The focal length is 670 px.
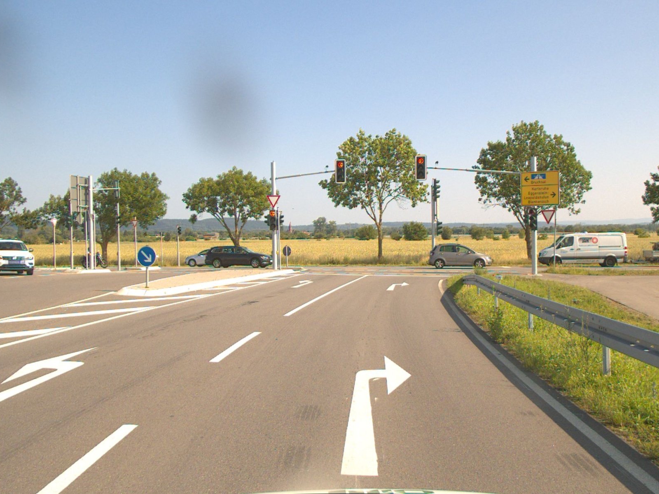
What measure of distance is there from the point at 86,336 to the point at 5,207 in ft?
230

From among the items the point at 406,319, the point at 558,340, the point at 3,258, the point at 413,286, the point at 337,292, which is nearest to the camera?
the point at 558,340

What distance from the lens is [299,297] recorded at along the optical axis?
19.8 meters

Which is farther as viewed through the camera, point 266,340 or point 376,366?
point 266,340

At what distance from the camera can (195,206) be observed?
64.8 m

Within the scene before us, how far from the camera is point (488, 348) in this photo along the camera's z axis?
10.2 metres

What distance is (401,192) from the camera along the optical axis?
64.1 m

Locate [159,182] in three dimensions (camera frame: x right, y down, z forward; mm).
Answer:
(-18300, -6579, 72176)

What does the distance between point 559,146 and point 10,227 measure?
5795 centimetres

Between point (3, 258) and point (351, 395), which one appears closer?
point (351, 395)

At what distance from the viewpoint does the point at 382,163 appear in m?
60.6

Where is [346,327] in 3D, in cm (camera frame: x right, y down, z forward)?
(31, 146, 1259)

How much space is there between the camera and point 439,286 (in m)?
25.9

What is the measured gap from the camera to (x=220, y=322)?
42.3ft

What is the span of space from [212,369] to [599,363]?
4.70 m

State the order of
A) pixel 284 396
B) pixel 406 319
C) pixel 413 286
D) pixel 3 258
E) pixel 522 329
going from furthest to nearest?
1. pixel 3 258
2. pixel 413 286
3. pixel 406 319
4. pixel 522 329
5. pixel 284 396

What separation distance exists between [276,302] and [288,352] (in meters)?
8.69

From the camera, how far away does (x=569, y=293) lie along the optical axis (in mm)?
26965

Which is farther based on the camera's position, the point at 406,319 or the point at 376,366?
the point at 406,319

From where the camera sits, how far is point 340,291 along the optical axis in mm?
22683

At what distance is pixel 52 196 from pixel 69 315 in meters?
60.9

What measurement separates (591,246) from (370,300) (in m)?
31.5

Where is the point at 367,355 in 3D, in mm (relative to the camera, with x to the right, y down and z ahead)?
(538, 1459, 9390)
